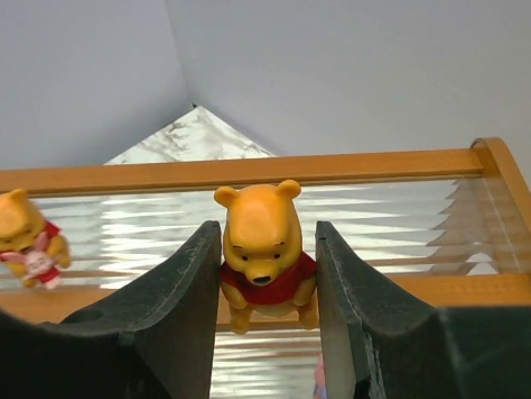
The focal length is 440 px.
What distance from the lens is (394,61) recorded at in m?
0.414

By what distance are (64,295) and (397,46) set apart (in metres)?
0.343

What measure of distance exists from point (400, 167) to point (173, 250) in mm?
137

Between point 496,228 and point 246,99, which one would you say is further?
point 246,99

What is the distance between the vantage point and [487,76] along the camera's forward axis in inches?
13.82

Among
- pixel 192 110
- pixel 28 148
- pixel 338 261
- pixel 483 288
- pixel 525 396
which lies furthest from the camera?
pixel 192 110

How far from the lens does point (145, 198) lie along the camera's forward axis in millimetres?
260

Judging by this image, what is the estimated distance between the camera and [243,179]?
255mm

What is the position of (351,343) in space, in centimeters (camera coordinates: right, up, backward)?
(1.4, -2.2, -6.9)

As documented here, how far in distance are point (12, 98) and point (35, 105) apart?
3.0cm

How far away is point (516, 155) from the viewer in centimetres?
37.3

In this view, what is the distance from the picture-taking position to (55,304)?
21.4cm

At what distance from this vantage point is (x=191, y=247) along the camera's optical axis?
11.9cm

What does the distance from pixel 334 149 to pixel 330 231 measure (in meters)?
0.446

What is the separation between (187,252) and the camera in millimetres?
116

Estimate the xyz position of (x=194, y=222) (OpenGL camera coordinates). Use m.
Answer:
(-0.040, -0.012, -0.252)

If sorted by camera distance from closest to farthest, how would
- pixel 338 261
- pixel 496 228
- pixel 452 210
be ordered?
pixel 338 261
pixel 496 228
pixel 452 210

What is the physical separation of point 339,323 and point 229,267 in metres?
0.051

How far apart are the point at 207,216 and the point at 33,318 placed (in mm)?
97

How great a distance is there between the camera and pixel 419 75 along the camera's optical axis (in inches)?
15.78

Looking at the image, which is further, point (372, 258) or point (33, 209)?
point (372, 258)

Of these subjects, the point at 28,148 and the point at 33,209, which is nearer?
the point at 33,209

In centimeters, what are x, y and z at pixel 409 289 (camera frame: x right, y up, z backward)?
(6.7, -4.1, -20.2)
